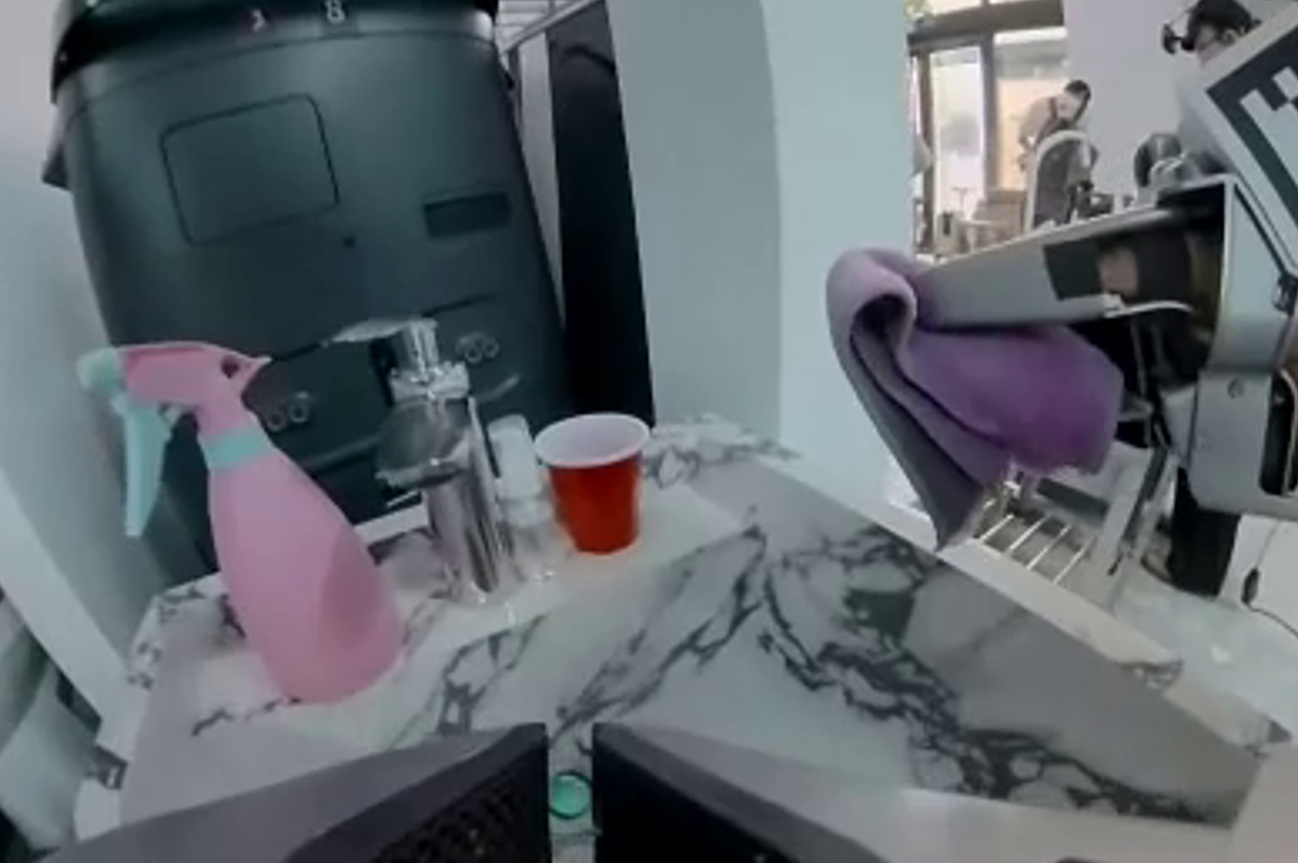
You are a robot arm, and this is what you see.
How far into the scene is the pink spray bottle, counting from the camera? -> Depth: 22.2 centimeters.
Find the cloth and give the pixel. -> <985, 369>
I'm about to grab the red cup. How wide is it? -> The red cup: about 5.6 centimeters.
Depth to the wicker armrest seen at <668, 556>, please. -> This photo doesn't show any wicker armrest.
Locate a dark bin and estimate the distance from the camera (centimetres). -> <316, 178>, 42.7 centimeters
